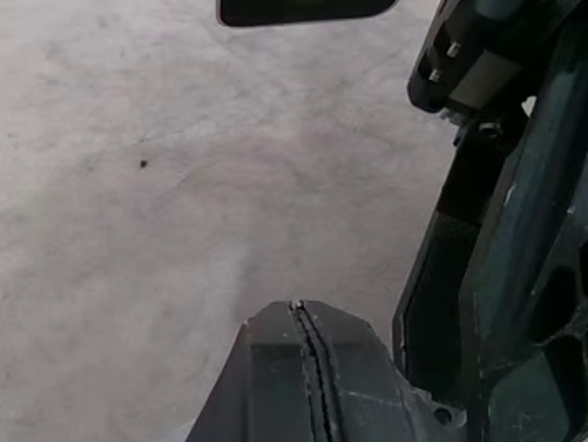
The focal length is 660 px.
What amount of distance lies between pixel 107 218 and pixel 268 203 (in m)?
0.042

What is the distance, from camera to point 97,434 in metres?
0.131

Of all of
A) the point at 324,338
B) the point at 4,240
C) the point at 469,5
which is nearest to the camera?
the point at 324,338

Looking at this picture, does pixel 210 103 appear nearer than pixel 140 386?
No

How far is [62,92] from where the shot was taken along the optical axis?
195mm

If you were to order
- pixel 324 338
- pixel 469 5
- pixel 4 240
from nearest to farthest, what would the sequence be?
pixel 324 338 → pixel 469 5 → pixel 4 240

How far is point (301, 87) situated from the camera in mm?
207

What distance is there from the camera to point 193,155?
0.185 meters

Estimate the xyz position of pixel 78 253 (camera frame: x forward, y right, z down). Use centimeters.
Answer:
(15.9, -5.3, 0.8)

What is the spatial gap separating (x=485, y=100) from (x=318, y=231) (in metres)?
0.056

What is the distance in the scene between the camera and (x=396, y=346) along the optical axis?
13.6 cm

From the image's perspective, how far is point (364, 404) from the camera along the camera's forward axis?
70mm

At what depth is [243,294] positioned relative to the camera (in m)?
0.157

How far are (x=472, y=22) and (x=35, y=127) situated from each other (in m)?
0.124

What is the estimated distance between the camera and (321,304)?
0.317ft

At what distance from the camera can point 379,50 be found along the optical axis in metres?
0.220

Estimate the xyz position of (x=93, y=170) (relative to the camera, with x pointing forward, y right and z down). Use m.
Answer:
(0.177, -0.055, -0.014)

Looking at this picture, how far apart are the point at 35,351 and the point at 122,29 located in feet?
0.391

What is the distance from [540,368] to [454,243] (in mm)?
52

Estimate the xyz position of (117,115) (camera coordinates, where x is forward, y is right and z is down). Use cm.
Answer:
(19.1, -5.2, -3.1)

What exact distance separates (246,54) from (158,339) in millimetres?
106

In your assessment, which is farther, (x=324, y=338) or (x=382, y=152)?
(x=382, y=152)
